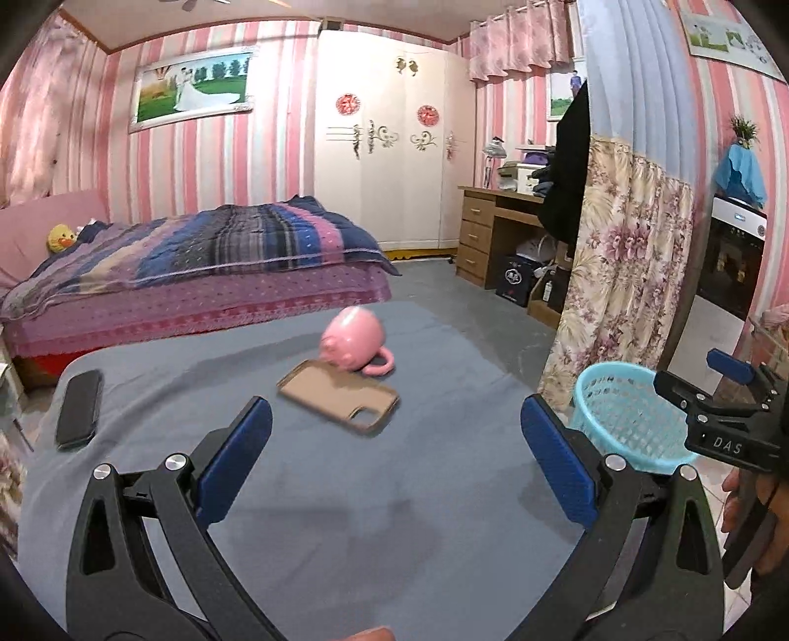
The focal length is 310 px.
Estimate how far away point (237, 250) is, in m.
1.015
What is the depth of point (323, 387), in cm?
37.5
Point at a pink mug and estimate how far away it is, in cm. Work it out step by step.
Location: (354, 337)
Endpoints: (353, 370), (366, 309)
Size in pixels = √((366 − 353)² + (370 − 309)²) = 62 px
Physical size ≈ 8.4 cm
Distance = focal length × physical size ÷ size in pixels = 310 × 8.4 ÷ 62 = 42.0 cm
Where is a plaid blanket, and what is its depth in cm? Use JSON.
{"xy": [291, 234], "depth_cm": 111.7}
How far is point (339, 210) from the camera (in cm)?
241.5
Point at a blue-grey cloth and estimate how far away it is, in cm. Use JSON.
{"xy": [431, 528], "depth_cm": 21.2}
